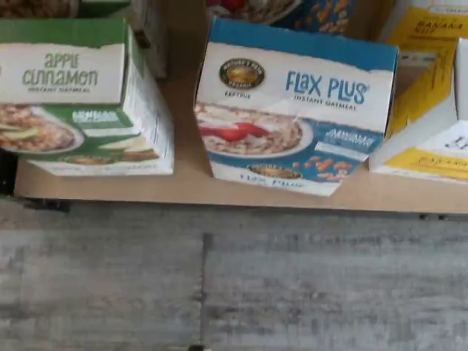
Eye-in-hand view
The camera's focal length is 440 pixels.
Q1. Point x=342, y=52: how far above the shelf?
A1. 20.3 centimetres.

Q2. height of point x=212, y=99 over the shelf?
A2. 20.4 centimetres.

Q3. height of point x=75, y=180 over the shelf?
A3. 0.0 centimetres.

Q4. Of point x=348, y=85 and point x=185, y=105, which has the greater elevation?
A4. Point x=348, y=85.

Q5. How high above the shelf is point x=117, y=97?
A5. 20.2 centimetres.

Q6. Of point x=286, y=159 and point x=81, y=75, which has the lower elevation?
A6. Point x=286, y=159.

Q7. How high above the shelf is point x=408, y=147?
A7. 11.5 centimetres.

